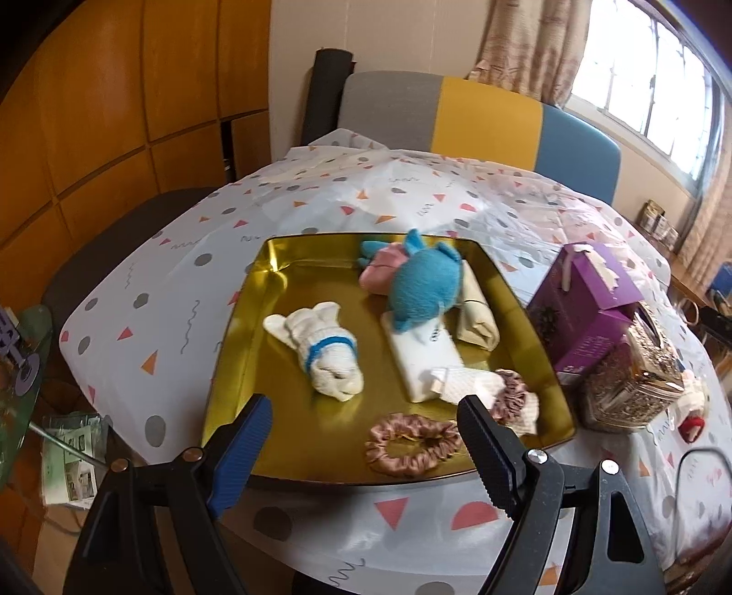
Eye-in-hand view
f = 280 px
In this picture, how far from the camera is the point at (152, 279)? about 343 mm
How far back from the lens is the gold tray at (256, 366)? about 252 mm
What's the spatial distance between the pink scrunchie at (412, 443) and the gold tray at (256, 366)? about 157 mm
